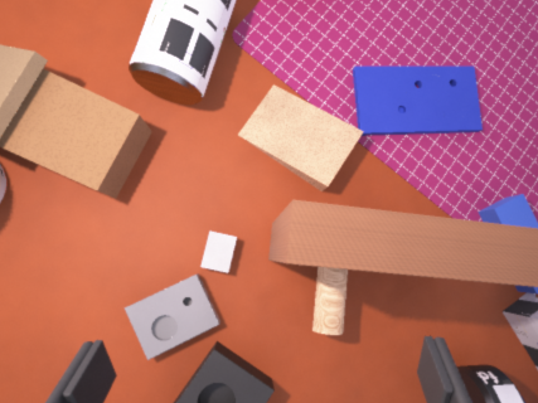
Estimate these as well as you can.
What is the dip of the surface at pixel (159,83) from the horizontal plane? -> about 90°
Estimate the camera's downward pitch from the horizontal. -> about 81°
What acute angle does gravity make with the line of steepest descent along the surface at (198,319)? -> about 90°
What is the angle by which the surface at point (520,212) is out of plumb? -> about 90°
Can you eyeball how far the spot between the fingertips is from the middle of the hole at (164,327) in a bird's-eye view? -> about 8 centimetres
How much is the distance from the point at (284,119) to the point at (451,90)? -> about 19 centimetres
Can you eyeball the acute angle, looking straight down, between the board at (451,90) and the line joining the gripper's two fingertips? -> about 4°
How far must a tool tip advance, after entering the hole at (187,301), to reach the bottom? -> about 1 centimetre
